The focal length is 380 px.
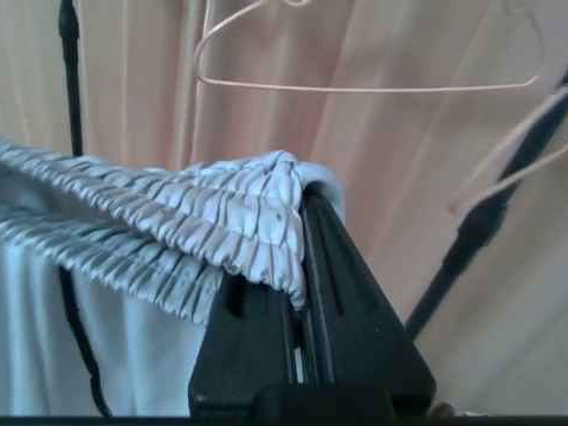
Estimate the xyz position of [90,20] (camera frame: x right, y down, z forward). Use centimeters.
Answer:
(-45.8, -45.6, 87.1)

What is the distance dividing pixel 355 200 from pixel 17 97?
1.05m

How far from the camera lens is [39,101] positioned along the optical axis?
1.07 metres

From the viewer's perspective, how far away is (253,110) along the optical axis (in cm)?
85.1

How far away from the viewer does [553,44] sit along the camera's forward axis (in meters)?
0.60

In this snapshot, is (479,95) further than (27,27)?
No

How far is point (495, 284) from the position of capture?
851mm

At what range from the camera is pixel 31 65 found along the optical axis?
3.315 feet

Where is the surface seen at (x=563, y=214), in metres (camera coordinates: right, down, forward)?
(0.508, 0.003, 0.729)

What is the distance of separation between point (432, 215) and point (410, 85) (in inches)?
10.53

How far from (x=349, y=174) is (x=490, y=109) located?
0.28 m

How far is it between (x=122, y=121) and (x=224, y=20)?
0.42m

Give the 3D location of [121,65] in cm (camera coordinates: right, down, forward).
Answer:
(-40.3, -36.6, 92.2)

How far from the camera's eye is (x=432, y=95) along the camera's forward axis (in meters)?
0.69

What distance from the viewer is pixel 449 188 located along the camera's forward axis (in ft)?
2.51

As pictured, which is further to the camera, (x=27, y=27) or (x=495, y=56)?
(x=27, y=27)

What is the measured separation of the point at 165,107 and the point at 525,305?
0.94m

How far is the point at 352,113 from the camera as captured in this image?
76.8 centimetres

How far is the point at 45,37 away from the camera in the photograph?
0.94 m

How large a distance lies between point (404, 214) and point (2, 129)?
1.28 meters
